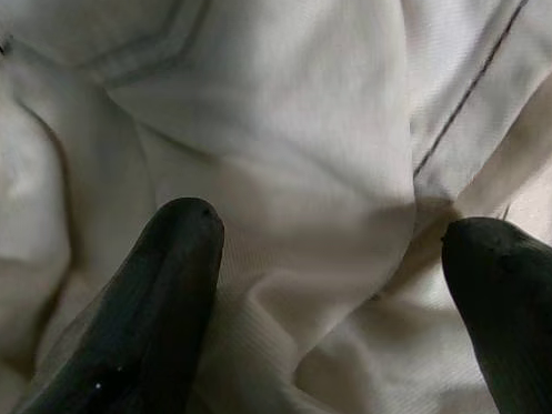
**Camera distance of the surface at [134, 162]? Use millimetres. Roughly is fine. Format: JSON**
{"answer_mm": 127}

**distance camera the surface at [425, 9]
Use millimetres. Roughly is fine. Format: JSON**
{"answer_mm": 84}

**Estimate the real-world distance between the surface at [535, 102] and the surface at [36, 284]. Use millimetres. Roughly is fine. Format: JSON**
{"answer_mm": 132}

**Less than 50 millimetres from the camera: is that where the surface at [430, 305] is? Format: JSON**
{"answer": false}

**I'd like to know which is nearer the camera: the surface at [36, 284] or the surface at [535, 102]. Format: JSON**
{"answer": "surface at [535, 102]"}

**If you stretched a string from the surface at [134, 162] straight to the surface at [230, 245], how long would it be? Use millimetres. Roughly is fine. Format: JSON**
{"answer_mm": 40}

